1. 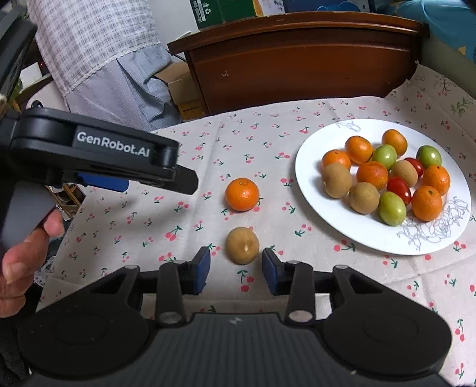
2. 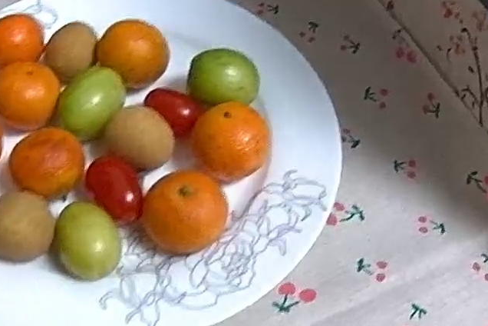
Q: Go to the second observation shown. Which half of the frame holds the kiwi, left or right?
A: left
